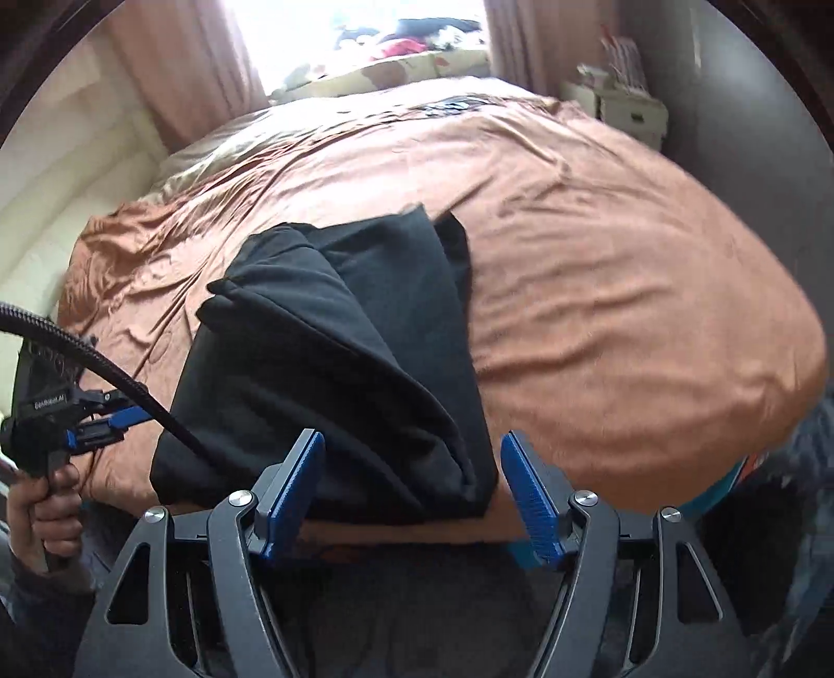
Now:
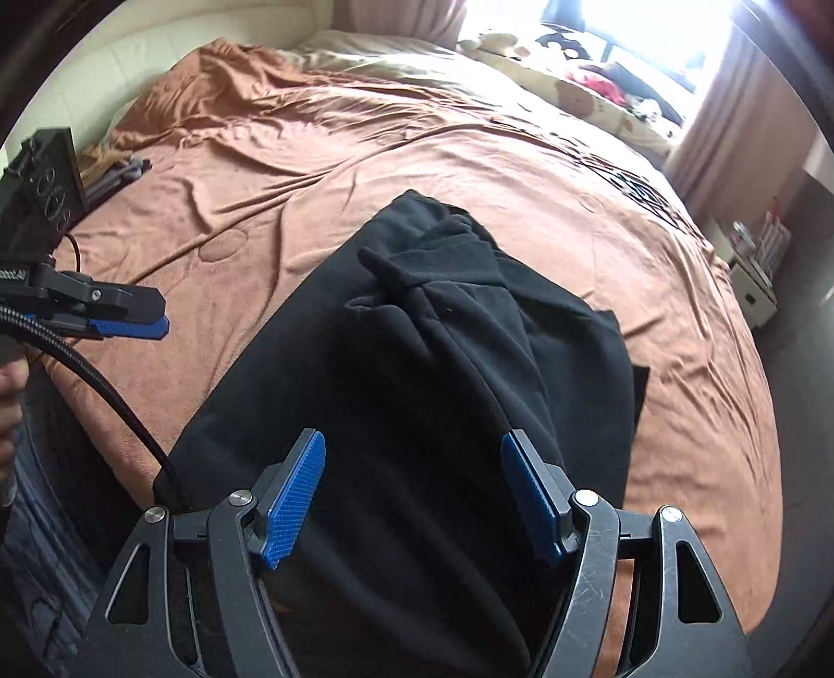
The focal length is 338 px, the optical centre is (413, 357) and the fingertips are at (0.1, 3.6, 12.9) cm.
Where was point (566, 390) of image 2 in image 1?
[379, 276]
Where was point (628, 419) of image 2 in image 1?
[441, 263]
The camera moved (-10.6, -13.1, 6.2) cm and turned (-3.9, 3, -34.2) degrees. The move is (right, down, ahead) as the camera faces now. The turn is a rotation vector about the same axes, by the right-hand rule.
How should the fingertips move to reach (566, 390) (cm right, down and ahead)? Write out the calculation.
Same point in image 1: (379, 276)
Lens distortion: small
Corrected for the turn = (379, 276) rotated by (3.9, -3, 34.2) degrees = (421, 242)
Shift in y = 242 - 390 = -148 px
Pixels from centre = 242 - 357 = -115 px
Depth = (focal length × move down - pixels from centre × move ahead) / shift = (338 × (-13.1) - (-115) × 6.2) / (-148) = (-4427.8 - (-713)) / (-148) = -3714.8 / (-148) = 25.1 cm
Right of the camera ≈ 12.3 cm
Down from the camera ≈ 2.6 cm
From the fingertips = (right, down, depth) - fingertips = (12.3, 2.6, 25.1) - (0.1, 3.6, 12.9) = (12.2, -1.0, 12.2) cm
Between the fingers? no
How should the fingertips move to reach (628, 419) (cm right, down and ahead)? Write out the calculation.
Same point in image 1: (441, 263)
Lens distortion: too large to triangulate
Estimated depth ≈ 23.3 cm
Right of the camera ≈ 17.7 cm
Down from the camera ≈ 5.1 cm
From the fingertips = (right, down, depth) - fingertips = (17.7, 5.1, 23.3) - (0.1, 3.6, 12.9) = (17.6, 1.5, 10.4) cm
Between the fingers? no
